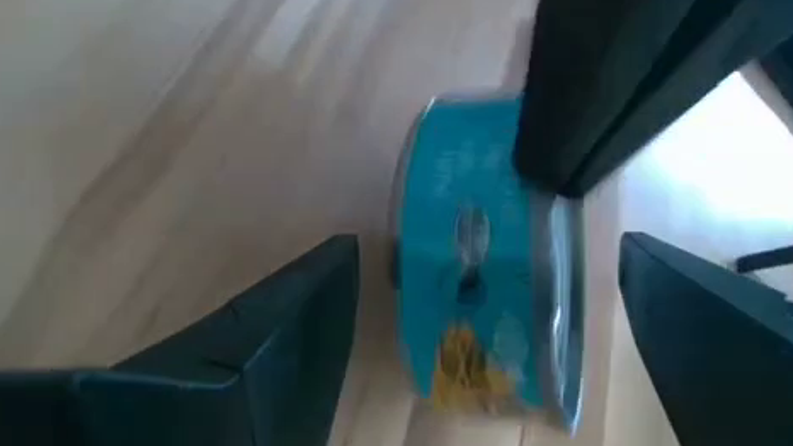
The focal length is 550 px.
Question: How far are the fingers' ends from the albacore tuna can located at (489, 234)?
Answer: 0.6cm

